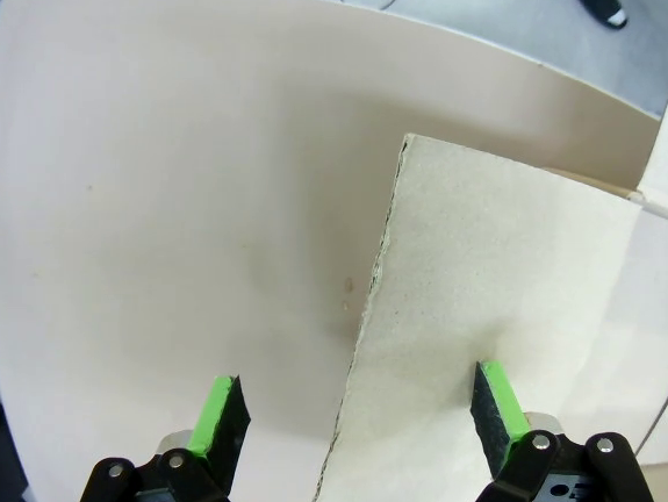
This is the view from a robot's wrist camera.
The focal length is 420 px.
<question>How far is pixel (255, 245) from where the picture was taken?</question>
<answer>26.6 cm</answer>
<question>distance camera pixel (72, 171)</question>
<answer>25.4 cm</answer>
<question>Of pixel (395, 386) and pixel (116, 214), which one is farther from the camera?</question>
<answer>pixel (116, 214)</answer>
